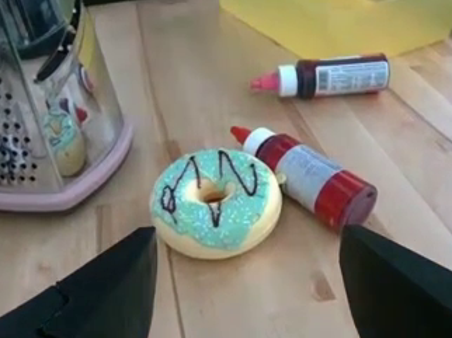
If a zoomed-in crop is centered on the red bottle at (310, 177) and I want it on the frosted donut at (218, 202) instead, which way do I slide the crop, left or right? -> left
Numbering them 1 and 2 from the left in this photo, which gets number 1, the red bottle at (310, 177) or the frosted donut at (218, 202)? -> the frosted donut
